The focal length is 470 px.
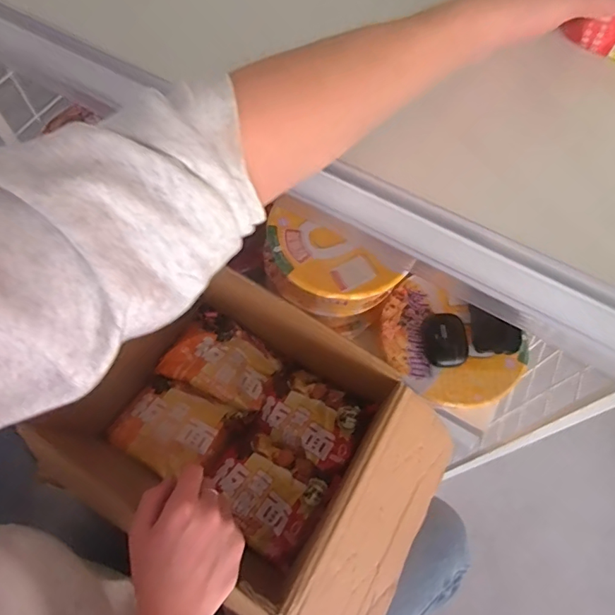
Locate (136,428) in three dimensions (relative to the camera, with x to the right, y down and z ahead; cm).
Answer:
(-21.6, 15.4, 60.9)

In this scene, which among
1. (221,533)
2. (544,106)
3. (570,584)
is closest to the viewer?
(221,533)

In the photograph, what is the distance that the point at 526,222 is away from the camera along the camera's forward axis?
0.471 meters

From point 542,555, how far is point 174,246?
3.644 ft

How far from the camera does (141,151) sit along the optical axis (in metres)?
0.197

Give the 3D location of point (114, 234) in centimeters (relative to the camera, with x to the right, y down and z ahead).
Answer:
(-7.6, -2.9, 19.1)

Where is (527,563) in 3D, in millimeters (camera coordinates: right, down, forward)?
(468, 543, 988)

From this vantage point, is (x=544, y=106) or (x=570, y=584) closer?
(x=544, y=106)

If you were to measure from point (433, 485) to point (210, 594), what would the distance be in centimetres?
23.0

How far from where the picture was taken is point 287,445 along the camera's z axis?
2.004ft

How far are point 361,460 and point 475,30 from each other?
0.345 meters

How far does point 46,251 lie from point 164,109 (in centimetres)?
7.5

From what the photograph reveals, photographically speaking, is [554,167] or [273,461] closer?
[554,167]

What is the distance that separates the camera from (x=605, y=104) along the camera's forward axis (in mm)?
418

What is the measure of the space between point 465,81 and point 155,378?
516 mm

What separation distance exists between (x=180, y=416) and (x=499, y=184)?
1.521 feet

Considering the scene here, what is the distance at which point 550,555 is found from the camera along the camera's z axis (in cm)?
99.1

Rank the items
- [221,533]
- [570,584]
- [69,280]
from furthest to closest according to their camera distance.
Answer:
[570,584]
[221,533]
[69,280]

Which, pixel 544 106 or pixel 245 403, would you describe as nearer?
pixel 544 106

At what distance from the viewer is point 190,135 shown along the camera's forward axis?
0.202 metres

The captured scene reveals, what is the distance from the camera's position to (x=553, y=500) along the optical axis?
1022mm

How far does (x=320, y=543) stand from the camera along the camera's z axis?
1.315 ft

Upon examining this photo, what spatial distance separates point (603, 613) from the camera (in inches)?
37.84
